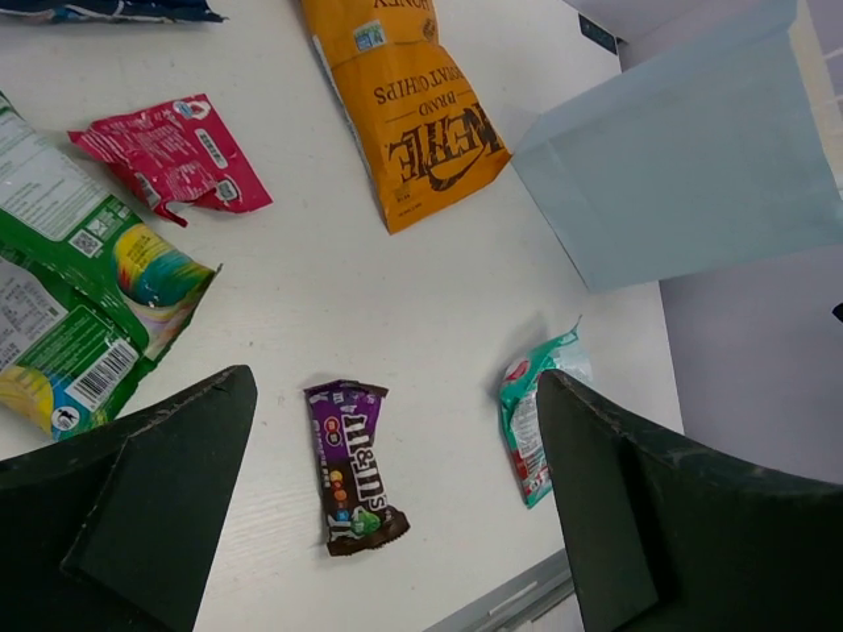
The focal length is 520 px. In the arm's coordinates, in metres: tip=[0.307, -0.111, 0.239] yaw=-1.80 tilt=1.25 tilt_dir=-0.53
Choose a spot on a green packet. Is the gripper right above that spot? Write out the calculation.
Green packet: at (98, 295)
Going straight down, the gripper lands at: (158, 416)
Gap right in the picture ≈ -0.049 m
Gap up in the picture ≈ 0.056 m
Picture right, in the arm's axes = (cos(yaw), sin(yaw)) = (cos(-1.80), sin(-1.80)) = (-0.227, -0.974)
Picture up, in the arm's axes = (-sin(yaw), cos(yaw)) = (0.974, -0.227)
Move = gap right · picture right + gap up · picture up = -0.049 · (-0.227, -0.974) + 0.056 · (0.974, -0.227) = (0.066, 0.035) m
Goal = tip + move = (0.307, -0.111) + (0.066, 0.035) = (0.373, -0.076) m
Distance to move = √(0.066² + 0.035²) = 0.075 m
Lined up (within 0.02 m)? 0.075 ≥ 0.02, so no
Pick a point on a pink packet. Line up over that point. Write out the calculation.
Pink packet: at (174, 152)
Going straight down, the gripper lands at: (158, 416)
Gap right in the picture ≈ -0.018 m, after correcting for the viewing angle (in raw pixels, the point is right of the landing spot)
Gap up in the picture ≈ 0.161 m
Picture right, in the arm's axes = (cos(yaw), sin(yaw)) = (cos(-1.80), sin(-1.80)) = (-0.227, -0.974)
Picture up, in the arm's axes = (-sin(yaw), cos(yaw)) = (0.974, -0.227)
Move = gap right · picture right + gap up · picture up = -0.018 · (-0.227, -0.974) + 0.161 · (0.974, -0.227) = (0.161, -0.019) m
Goal = tip + move = (0.307, -0.111) + (0.161, -0.019) = (0.468, -0.130) m
Distance to move = √(0.161² + (-0.019)²) = 0.162 m
Lined up already (within 0.02 m)? 0.162 ≥ 0.02, so no
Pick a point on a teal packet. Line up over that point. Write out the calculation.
Teal packet: at (563, 352)
Going straight down, the gripper lands at: (158, 416)
Gap right in the picture ≈ 0.363 m
Gap up in the picture ≈ 0.080 m
Picture right, in the arm's axes = (cos(yaw), sin(yaw)) = (cos(-1.80), sin(-1.80)) = (-0.227, -0.974)
Picture up, in the arm's axes = (-sin(yaw), cos(yaw)) = (0.974, -0.227)
Move = gap right · picture right + gap up · picture up = 0.363 · (-0.227, -0.974) + 0.080 · (0.974, -0.227) = (-0.004, -0.372) m
Goal = tip + move = (0.307, -0.111) + (-0.004, -0.372) = (0.303, -0.483) m
Distance to move = √((-0.004)² + (-0.372)²) = 0.372 m
Lined up already (within 0.02 m)? 0.372 ≥ 0.02, so no
